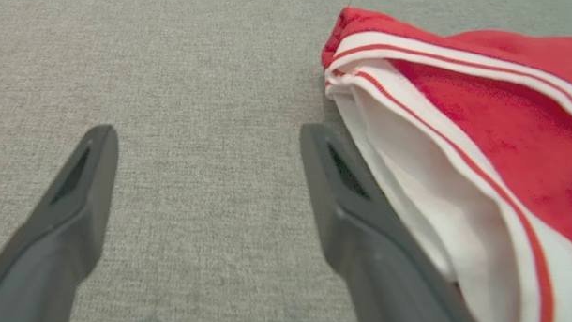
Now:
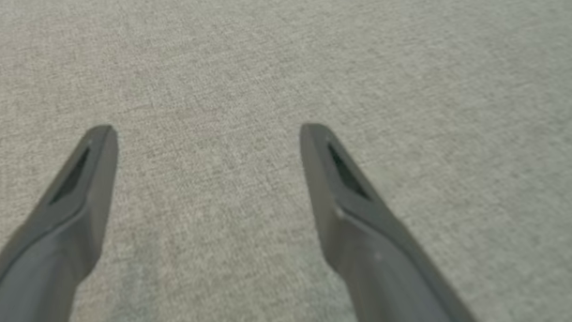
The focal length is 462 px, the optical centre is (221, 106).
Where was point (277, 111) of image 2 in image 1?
hidden
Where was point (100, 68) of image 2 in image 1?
[364, 2]
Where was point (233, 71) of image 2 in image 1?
[454, 24]
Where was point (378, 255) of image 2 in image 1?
on the gripper
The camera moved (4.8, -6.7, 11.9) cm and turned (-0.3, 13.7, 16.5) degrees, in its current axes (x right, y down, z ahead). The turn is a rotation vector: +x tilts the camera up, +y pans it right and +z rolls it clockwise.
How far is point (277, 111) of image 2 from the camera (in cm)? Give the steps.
Match in image 1: hidden, so can't triangulate
Estimated depth ≈ 16.7 cm
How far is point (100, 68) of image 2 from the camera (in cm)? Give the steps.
Match in image 1: (364, 2)
Lens distortion: small
Corrected for the turn = (364, 2) rotated by (0.3, -13.7, -16.5) degrees = (217, -16)
Disparity in x = 217 − 100 = 117 px
Pixels from centre = 217 − 221 = -4 px
Depth = (focal length × move right − pixels from centre × move ahead) / disparity = (462 × 4.8 − (-4) × 11.9) / 117 = (2217.6 − (-47.6)) / 117 = 2265.2 / 117 = 19.4 cm
